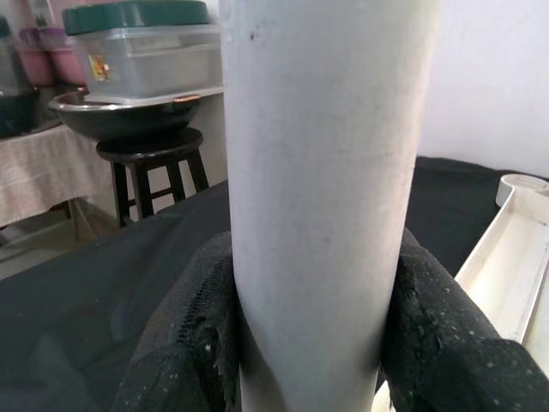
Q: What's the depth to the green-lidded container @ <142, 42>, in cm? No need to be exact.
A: 73
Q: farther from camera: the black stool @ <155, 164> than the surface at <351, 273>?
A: yep
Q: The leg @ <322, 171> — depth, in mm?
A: 53
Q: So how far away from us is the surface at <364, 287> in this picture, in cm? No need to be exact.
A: 6
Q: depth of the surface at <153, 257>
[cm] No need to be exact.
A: 38
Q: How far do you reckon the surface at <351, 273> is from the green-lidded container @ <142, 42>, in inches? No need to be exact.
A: 32
